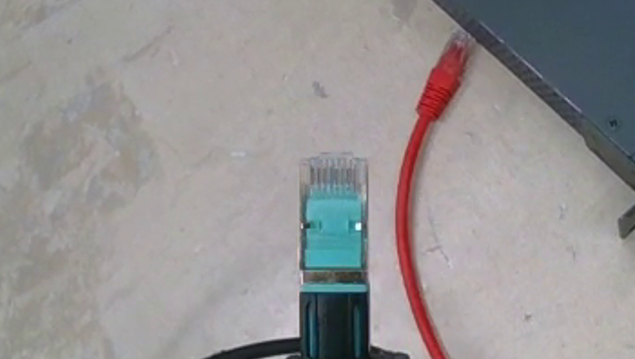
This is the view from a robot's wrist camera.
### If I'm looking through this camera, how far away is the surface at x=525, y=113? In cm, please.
35.5 cm

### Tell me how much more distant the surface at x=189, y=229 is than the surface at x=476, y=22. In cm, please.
8.1 cm

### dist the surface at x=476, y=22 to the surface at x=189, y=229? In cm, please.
18.1 cm

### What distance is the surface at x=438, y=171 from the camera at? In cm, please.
36.5 cm

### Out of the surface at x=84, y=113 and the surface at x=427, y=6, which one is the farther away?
the surface at x=84, y=113

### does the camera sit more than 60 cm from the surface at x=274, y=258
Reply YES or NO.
NO

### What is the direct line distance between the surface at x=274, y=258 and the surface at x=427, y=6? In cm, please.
14.6 cm

